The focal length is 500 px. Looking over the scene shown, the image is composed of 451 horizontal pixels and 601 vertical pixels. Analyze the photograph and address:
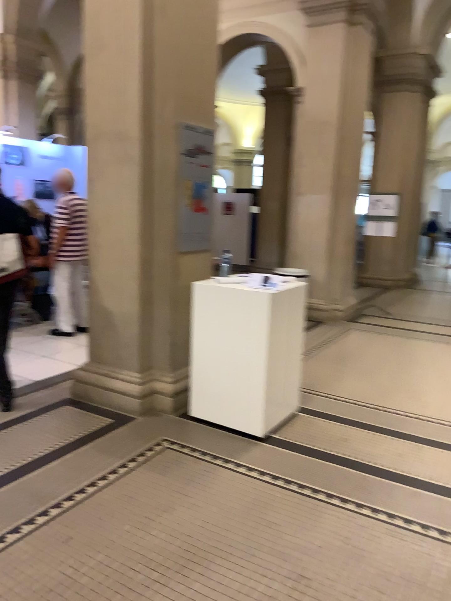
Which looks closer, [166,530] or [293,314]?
[166,530]

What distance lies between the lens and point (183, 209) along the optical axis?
12.1ft

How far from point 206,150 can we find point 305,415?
2.11 m

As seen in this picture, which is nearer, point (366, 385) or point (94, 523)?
point (94, 523)

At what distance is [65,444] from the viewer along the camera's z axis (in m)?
3.17

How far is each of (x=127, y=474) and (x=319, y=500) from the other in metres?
1.07

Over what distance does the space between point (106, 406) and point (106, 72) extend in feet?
7.83

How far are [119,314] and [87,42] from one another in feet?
6.39

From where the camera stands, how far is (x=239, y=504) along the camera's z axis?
257 cm

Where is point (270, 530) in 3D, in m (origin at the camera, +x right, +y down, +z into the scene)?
(0.21, 1.10, 2.37)

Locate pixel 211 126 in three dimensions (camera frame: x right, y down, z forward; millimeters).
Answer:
(-113, -1289, 3750)

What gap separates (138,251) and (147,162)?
623 mm

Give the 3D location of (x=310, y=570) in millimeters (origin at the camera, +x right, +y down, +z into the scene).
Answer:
(354, 1150, 2117)

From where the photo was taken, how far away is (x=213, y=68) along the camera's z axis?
3.75m

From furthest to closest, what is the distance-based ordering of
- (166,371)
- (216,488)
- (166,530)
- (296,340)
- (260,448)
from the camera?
(166,371), (296,340), (260,448), (216,488), (166,530)

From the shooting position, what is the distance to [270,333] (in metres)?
3.19

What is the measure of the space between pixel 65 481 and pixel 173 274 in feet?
5.15

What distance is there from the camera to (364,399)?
13.4 ft

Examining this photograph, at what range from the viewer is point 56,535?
2.29 m

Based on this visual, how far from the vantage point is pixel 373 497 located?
2680 mm

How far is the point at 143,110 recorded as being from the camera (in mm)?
3418

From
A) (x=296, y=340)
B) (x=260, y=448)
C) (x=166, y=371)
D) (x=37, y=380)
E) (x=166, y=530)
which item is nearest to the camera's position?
(x=166, y=530)
